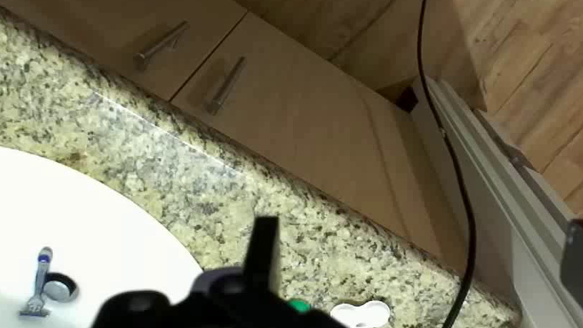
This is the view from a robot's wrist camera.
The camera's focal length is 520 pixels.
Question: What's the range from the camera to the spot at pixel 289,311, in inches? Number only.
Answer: 3.9

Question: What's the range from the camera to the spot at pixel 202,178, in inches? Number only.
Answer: 20.0

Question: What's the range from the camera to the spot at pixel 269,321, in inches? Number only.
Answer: 3.9

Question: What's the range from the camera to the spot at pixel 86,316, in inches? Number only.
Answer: 29.8

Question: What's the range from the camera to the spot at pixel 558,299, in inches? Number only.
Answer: 20.2

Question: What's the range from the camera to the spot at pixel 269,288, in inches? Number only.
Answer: 4.7

